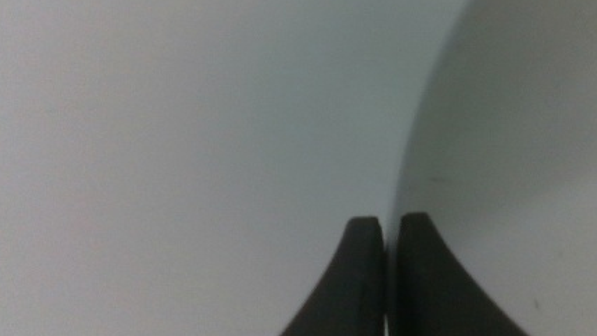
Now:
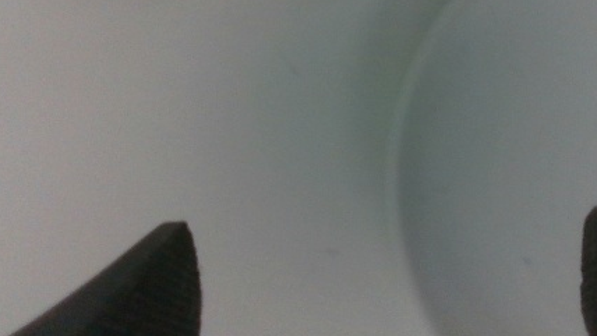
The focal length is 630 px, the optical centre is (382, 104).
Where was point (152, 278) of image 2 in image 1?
on the gripper
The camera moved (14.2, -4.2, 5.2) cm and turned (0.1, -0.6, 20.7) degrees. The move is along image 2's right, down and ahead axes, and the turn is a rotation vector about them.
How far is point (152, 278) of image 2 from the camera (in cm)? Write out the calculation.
Match in image 1: it moves with the camera, so can't triangulate
Depth ≈ 9.7 cm
